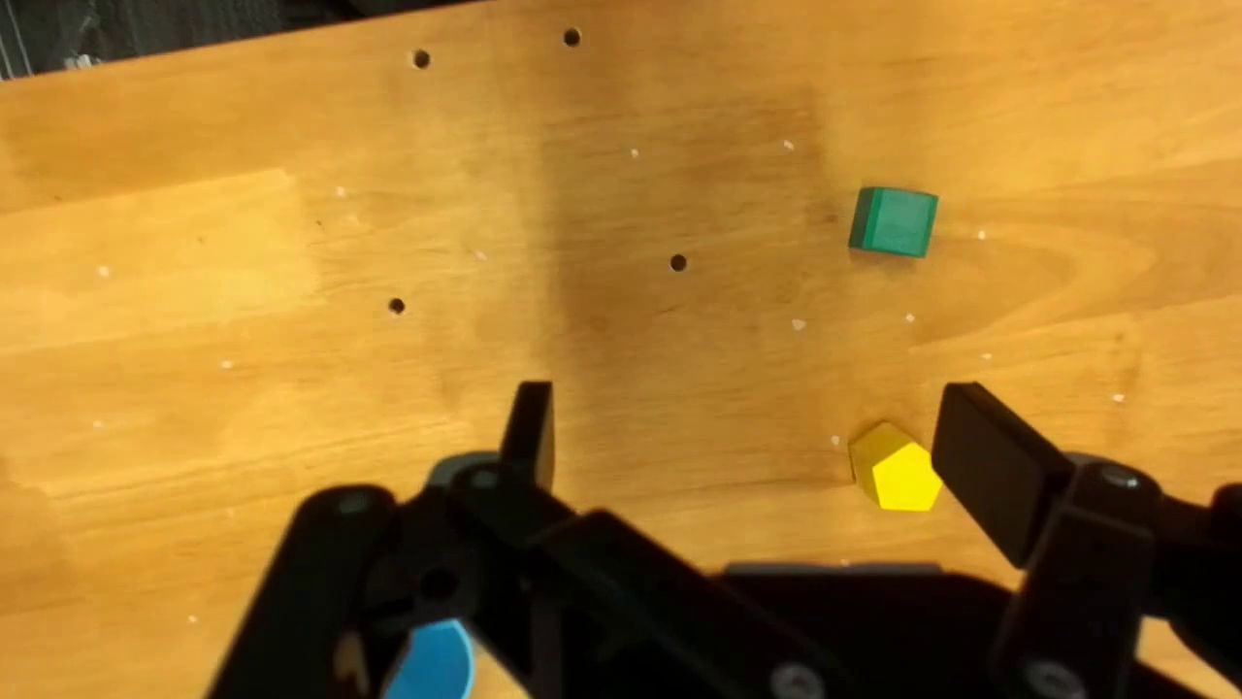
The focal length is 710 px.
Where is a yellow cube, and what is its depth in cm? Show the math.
Location: (895, 477)
Opposite edges: (868, 431), (921, 511)
Size in the image = sqrt((921 - 868)^2 + (511 - 431)^2) = 96 px
True size ≈ 5.2 cm
Depth = focal length * true size / size in the image = 710 * 5.2 / 96 = 38.5 cm
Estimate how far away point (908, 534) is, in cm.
41.8
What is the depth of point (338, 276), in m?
0.40
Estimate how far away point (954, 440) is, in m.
0.15
